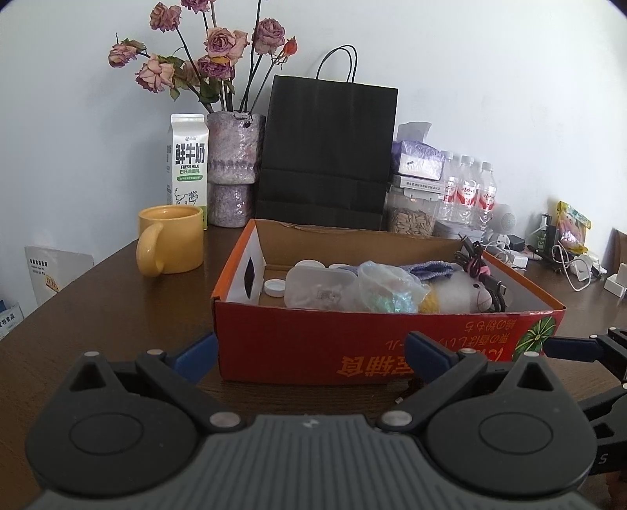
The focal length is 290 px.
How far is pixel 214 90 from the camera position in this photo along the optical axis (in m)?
0.481

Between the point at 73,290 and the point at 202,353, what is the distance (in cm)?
30.4

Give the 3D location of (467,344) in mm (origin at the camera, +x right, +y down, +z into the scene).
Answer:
(124, 66, 203)

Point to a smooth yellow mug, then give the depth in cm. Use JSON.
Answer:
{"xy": [170, 239], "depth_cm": 33.8}

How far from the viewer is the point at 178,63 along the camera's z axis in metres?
0.445

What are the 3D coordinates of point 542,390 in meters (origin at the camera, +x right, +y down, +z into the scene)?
(0.072, 0.040, 0.063)

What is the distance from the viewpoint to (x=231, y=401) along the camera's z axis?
183 millimetres

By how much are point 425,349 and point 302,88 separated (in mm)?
548

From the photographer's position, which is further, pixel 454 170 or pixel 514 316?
pixel 454 170

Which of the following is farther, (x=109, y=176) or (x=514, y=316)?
(x=109, y=176)

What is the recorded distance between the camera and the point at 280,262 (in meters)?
0.403

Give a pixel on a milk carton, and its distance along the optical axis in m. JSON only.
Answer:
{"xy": [188, 161], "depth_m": 0.486}

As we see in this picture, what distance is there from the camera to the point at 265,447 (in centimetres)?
4.9

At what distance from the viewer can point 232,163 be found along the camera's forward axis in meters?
0.531

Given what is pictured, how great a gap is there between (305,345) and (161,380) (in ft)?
0.406

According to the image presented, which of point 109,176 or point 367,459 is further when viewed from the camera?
point 109,176

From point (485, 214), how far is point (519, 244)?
15.5cm

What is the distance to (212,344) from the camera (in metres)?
0.121

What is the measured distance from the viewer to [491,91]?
22.29 inches
